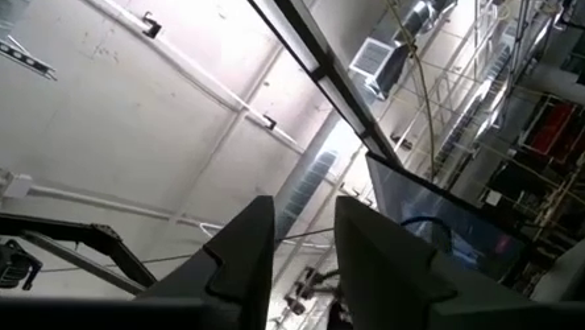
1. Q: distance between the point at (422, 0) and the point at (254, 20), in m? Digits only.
2.15
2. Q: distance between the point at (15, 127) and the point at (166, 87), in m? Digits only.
0.94
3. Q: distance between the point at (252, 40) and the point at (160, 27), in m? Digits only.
0.86
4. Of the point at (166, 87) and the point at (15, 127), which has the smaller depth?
point at (15, 127)
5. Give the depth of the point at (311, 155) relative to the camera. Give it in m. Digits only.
4.03
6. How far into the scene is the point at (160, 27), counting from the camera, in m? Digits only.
2.45
